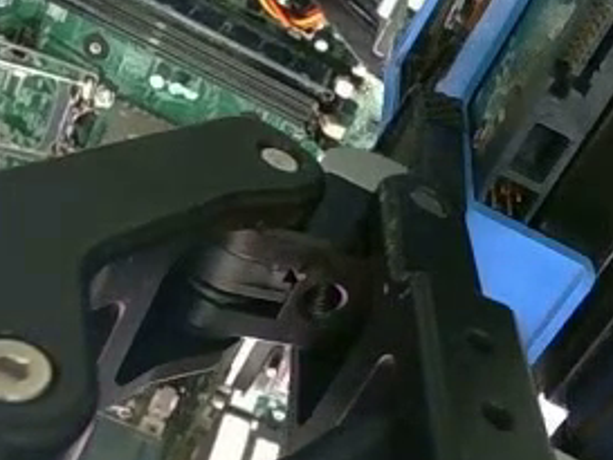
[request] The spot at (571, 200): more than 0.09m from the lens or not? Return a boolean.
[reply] True
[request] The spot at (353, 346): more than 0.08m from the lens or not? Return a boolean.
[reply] True
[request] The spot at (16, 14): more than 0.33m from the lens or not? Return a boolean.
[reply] True
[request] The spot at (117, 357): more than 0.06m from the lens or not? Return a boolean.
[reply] True
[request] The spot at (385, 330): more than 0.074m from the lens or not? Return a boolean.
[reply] True
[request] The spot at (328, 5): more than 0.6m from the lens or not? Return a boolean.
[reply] False
